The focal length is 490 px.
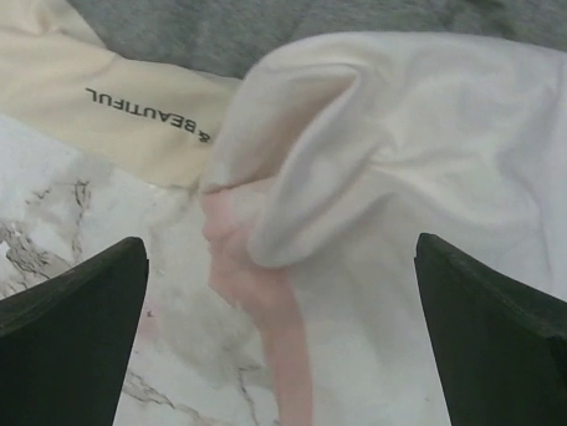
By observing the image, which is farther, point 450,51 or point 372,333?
point 372,333

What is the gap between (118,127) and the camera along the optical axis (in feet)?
0.767

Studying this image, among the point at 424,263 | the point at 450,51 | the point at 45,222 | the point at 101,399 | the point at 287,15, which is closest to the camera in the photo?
the point at 101,399

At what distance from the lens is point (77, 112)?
235 millimetres

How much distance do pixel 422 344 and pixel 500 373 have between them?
15.2cm

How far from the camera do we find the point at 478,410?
0.100 m

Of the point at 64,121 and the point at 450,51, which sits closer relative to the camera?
the point at 450,51

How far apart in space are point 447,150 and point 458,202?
0.020 meters

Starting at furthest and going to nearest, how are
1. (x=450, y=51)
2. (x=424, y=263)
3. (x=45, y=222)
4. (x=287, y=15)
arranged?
(x=45, y=222), (x=287, y=15), (x=450, y=51), (x=424, y=263)

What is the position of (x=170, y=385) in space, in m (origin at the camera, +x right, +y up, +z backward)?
(-0.056, -0.086, -0.251)

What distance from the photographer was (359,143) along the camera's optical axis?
0.568 feet

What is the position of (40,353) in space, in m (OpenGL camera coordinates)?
(-0.044, -0.025, -0.091)

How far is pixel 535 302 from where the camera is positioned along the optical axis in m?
0.090

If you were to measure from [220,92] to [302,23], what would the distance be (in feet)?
0.160

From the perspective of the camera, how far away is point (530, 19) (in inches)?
7.85

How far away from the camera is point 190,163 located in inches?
9.14

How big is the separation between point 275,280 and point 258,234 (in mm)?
46

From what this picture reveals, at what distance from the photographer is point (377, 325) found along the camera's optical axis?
231 millimetres

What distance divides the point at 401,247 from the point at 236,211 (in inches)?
2.80

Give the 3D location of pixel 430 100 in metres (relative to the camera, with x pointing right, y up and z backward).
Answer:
(0.054, 0.041, -0.174)

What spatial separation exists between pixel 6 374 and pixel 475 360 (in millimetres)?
86

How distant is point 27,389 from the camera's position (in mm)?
87

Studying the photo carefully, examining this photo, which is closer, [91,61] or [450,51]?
[450,51]
